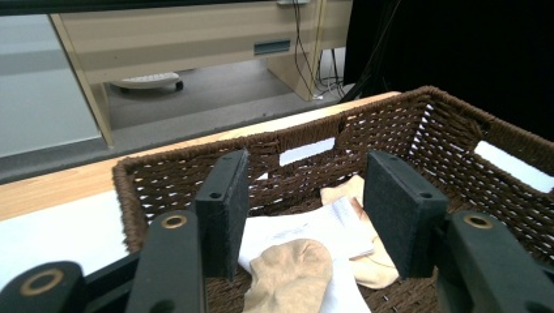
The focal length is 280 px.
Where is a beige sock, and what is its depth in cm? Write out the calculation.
Position in the image: (292, 268)
Opposite edges: (253, 276), (331, 274)
Size in pixels = √((331 - 253)² + (276 - 274)²) = 78 px
Actual size ≈ 6.5 cm
Depth = focal length × actual size / size in pixels = 280 × 6.5 / 78 = 23.3 cm
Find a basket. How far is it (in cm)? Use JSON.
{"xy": [420, 125], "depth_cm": 39.5}
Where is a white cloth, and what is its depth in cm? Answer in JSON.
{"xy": [329, 224], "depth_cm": 31.7}
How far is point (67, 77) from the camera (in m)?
1.156
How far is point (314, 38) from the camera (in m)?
1.624
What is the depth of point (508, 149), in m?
0.308
